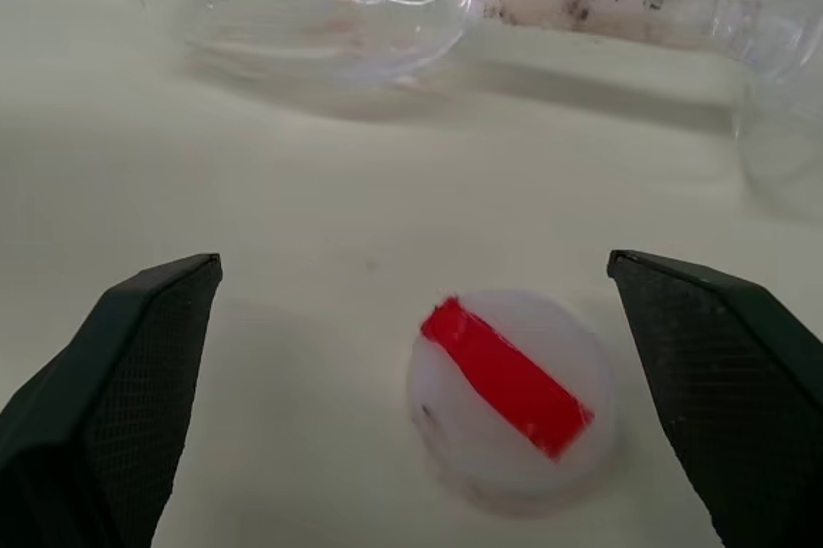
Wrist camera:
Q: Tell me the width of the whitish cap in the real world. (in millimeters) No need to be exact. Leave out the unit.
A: 36
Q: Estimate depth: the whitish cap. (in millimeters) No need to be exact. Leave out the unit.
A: 98
